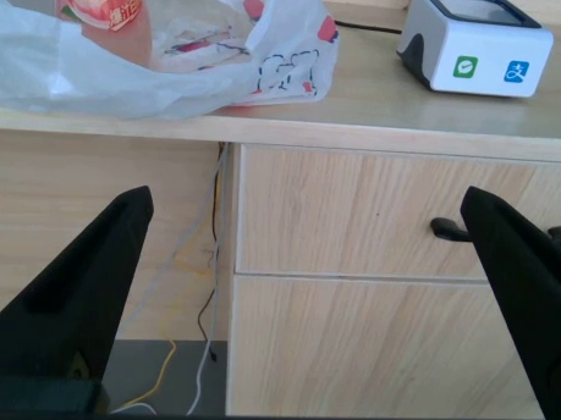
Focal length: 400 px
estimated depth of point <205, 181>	33 in
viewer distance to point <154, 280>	39 in
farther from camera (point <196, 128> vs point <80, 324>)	point <196, 128>
